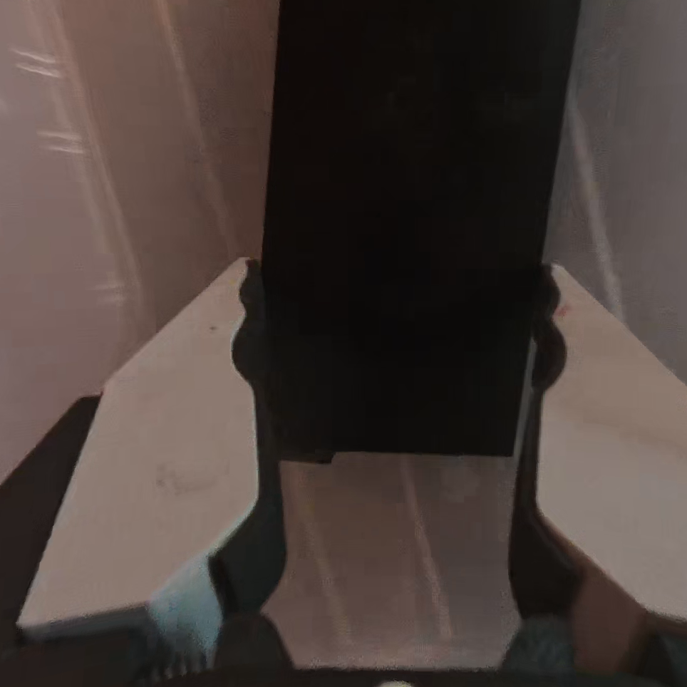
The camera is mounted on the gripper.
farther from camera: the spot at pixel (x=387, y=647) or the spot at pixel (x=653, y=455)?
the spot at pixel (x=387, y=647)

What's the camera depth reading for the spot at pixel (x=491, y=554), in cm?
17.0 centimetres

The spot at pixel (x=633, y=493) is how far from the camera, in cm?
7.2 centimetres

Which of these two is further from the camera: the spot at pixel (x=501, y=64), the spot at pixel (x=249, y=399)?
the spot at pixel (x=501, y=64)

